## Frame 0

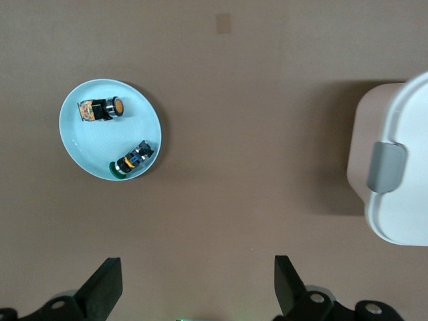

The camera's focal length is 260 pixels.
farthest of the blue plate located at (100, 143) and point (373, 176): the blue plate located at (100, 143)
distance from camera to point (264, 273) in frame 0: 565 mm
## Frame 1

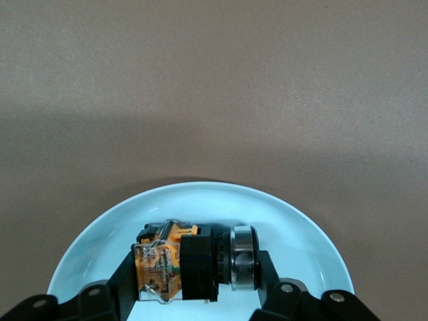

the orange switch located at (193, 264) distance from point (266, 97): 101 mm
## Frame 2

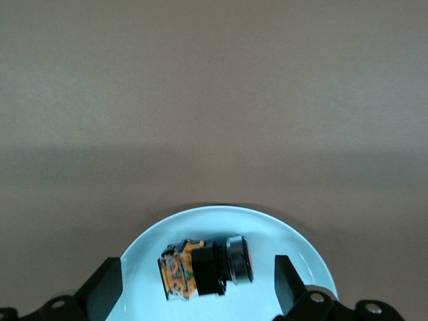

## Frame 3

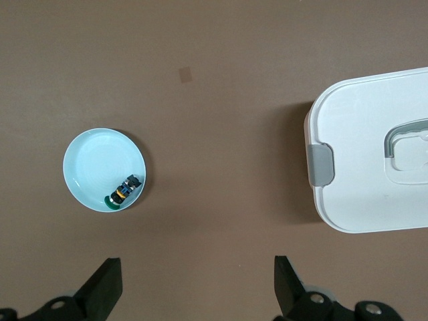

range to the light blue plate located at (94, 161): 571 mm
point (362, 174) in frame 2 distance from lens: 208 mm
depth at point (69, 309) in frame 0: 100 mm
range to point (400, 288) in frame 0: 561 mm
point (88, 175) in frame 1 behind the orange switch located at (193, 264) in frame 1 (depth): 25 mm
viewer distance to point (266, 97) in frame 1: 153 mm
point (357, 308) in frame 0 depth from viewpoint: 98 mm
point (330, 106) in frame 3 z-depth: 371 mm
